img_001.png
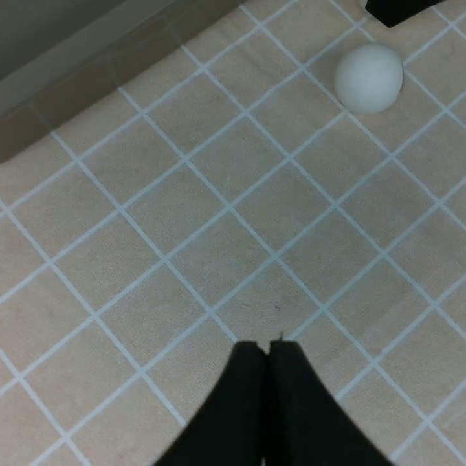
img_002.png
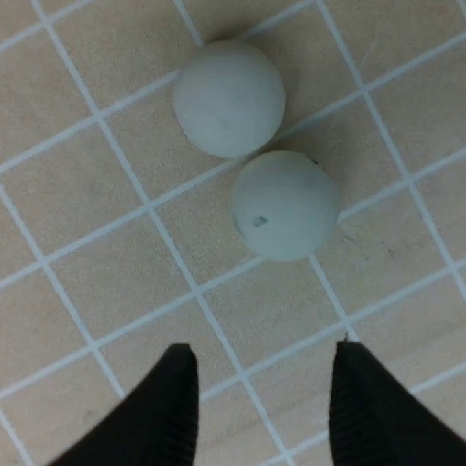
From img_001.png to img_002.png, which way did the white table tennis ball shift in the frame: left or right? Left.
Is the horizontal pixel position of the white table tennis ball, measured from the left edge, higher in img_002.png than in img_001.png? No.
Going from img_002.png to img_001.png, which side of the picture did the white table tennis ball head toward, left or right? Right.
